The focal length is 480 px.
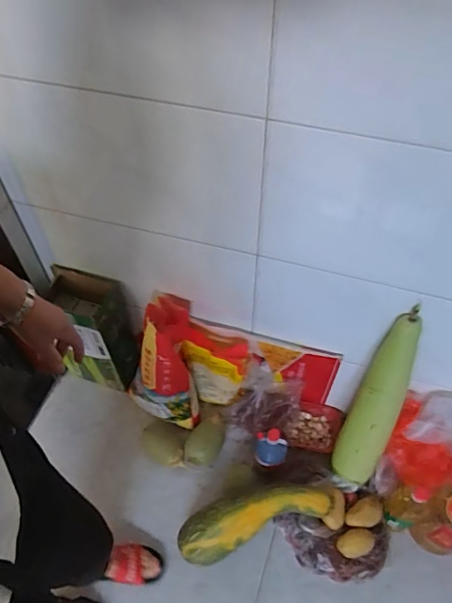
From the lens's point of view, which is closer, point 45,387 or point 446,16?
point 446,16

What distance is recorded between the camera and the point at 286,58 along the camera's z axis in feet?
2.399

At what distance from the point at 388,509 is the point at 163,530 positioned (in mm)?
559

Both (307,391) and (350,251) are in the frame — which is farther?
(307,391)

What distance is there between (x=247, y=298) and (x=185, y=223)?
225 mm

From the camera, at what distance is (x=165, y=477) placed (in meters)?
1.238

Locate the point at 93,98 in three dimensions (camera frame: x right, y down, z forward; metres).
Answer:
(-0.224, -0.336, 0.847)

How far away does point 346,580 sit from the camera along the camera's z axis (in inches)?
41.86

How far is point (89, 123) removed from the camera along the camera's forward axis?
0.891 m

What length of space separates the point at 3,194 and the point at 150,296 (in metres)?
0.398

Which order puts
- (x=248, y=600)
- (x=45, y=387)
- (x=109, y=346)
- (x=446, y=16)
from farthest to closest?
(x=45, y=387) > (x=109, y=346) > (x=248, y=600) > (x=446, y=16)

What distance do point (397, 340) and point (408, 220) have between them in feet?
0.852

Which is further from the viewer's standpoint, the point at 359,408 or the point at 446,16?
the point at 359,408

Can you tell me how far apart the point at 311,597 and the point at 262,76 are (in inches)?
42.88

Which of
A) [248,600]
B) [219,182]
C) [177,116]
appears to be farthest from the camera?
[248,600]

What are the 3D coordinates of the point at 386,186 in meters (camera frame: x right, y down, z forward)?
(0.259, -0.181, 0.811)

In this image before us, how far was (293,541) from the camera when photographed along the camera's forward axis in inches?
43.77

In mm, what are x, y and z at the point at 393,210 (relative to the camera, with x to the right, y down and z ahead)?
(281, -149, 839)

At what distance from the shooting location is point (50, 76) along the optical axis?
84.1 centimetres

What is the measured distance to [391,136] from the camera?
2.441 ft

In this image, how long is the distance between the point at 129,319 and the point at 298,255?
0.545 metres

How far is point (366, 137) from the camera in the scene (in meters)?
0.756

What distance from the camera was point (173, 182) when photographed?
3.110ft
